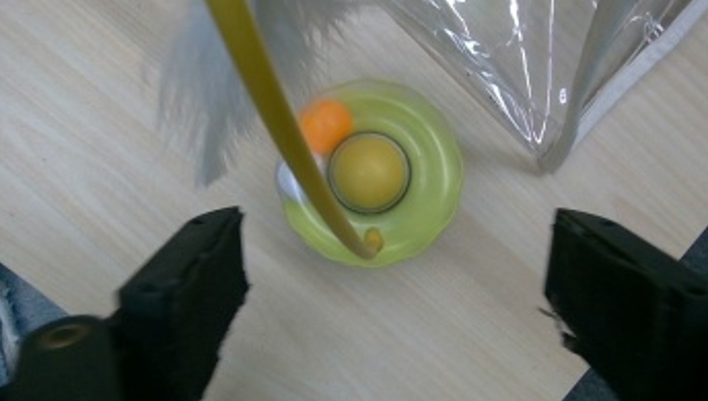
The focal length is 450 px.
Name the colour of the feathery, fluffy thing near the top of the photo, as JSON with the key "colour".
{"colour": "grey"}
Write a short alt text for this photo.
A round green object holding an orange ball sits between two dark gripper fingers, with grey fluff and clear plastic nearby.
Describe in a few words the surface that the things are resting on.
Pale surface with wood grain
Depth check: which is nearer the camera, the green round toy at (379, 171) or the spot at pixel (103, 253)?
the green round toy at (379, 171)
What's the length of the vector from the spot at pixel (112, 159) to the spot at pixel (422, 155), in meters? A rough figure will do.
approximately 0.17 m
